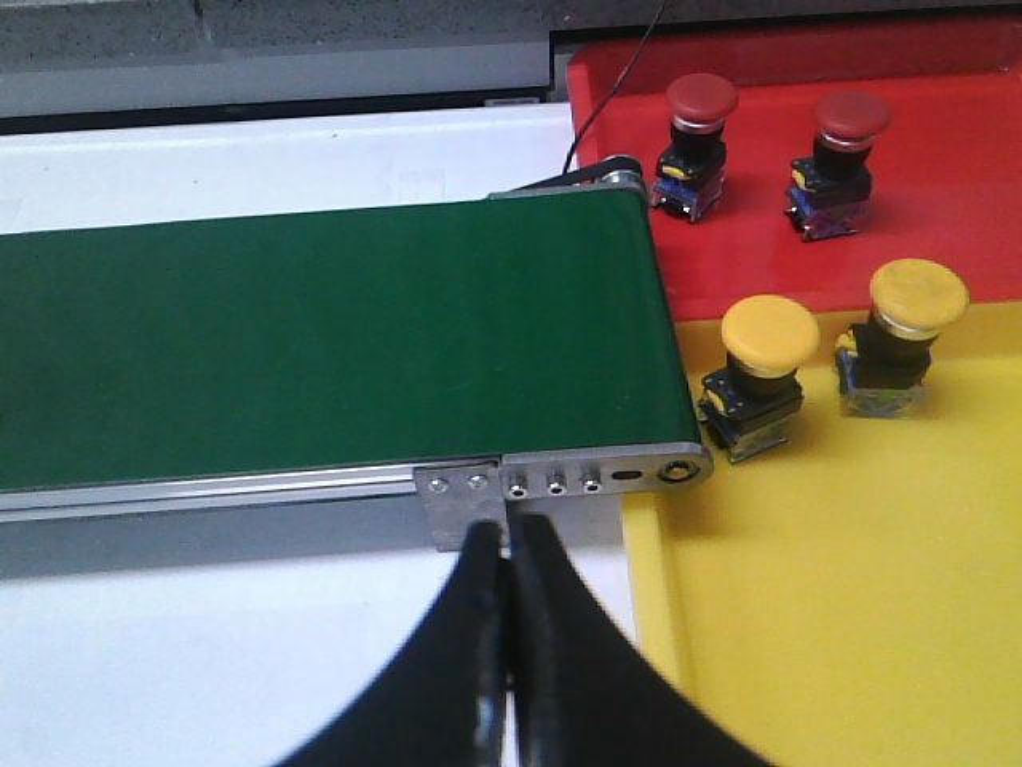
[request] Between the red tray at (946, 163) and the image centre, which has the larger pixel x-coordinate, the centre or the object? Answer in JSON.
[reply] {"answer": "the object"}
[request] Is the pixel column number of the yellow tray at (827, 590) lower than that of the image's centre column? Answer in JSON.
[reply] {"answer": "no"}
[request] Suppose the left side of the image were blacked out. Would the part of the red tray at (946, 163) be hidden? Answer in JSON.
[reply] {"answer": "no"}
